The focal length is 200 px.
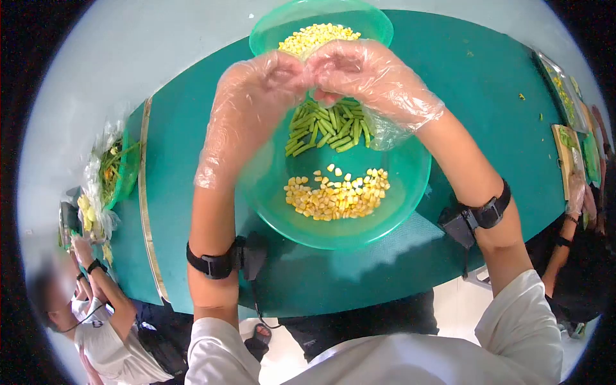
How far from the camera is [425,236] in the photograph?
27.6 centimetres

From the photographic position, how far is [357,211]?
10.54 inches

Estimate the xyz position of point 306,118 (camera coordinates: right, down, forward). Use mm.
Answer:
(-19, -132, 283)

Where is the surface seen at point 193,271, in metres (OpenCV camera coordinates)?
(-0.161, 0.087, 0.205)

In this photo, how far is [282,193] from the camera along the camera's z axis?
277mm

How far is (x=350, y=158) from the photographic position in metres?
0.29

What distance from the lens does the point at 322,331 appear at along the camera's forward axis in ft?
1.28

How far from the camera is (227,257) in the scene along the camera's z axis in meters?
0.22

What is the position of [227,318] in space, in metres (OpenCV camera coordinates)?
(-0.139, 0.174, 0.238)

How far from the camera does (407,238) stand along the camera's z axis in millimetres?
278

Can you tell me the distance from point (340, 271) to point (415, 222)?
136 mm

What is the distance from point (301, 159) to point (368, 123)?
0.412 feet

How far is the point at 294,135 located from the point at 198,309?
11.87 inches

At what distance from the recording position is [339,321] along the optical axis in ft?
1.26

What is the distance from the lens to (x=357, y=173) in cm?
28.4
